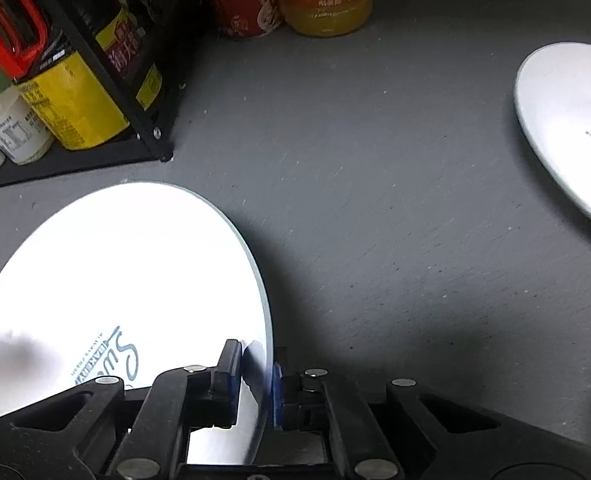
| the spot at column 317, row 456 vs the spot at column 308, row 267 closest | spot at column 317, row 456 |
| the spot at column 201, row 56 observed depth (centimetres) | 32.9 |
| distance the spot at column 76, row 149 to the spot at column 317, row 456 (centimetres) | 26.8 |
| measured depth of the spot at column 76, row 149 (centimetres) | 27.0 |
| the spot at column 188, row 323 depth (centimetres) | 17.3 |
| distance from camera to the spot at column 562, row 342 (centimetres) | 16.6 |
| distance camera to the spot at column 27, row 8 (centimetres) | 17.7 |
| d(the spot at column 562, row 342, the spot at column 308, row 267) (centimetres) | 14.3 |
